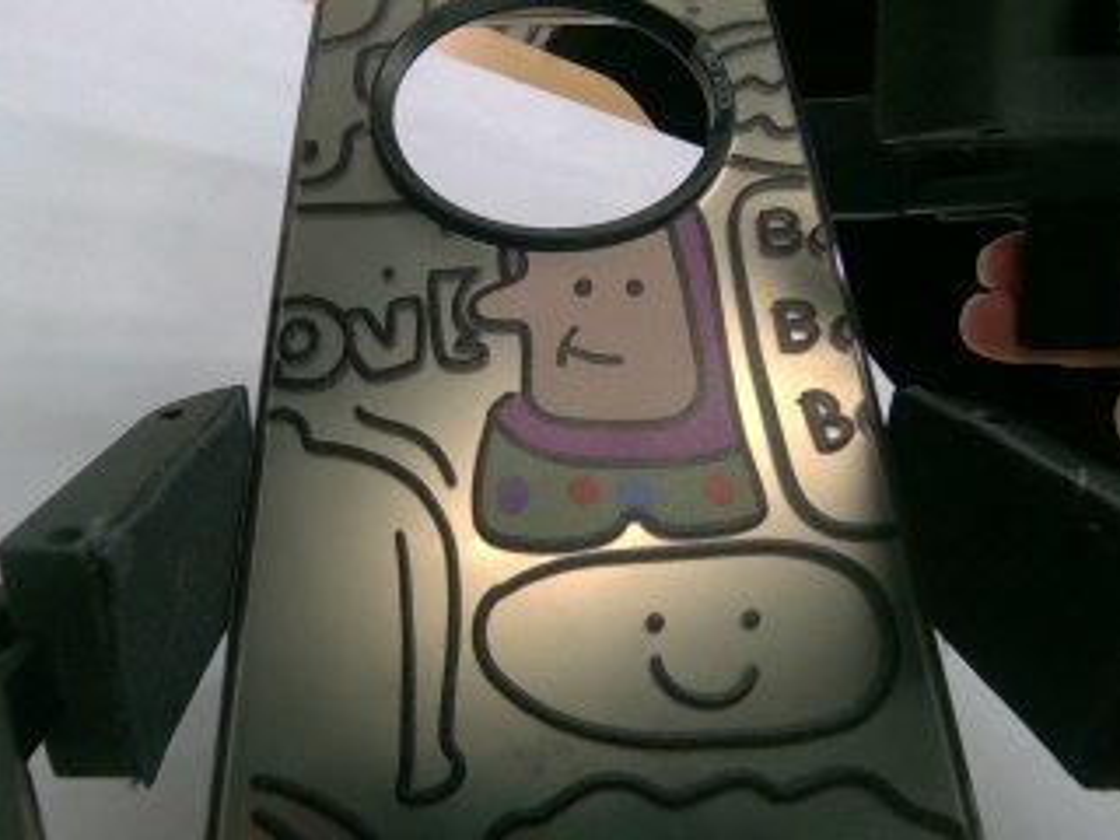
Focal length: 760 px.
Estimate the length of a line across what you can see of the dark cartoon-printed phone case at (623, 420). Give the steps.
Real span ≈ 7.1 cm
Endpoints: (260, 420), (873, 420)
Span in the image = 873 - 260 = 613 px
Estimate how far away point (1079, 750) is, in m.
0.076
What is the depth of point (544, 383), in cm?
9.0
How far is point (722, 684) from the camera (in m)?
0.079
